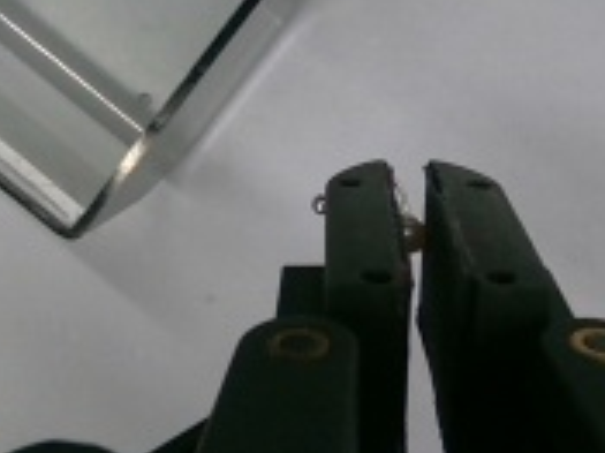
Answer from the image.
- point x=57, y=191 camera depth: 6.8 inches
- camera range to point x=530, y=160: 6.3 inches
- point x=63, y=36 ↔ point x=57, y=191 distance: 1.4 inches
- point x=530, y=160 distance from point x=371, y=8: 1.9 inches
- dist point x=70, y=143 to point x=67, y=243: 0.9 inches
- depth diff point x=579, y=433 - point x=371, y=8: -3.7 inches
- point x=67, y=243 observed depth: 6.9 inches
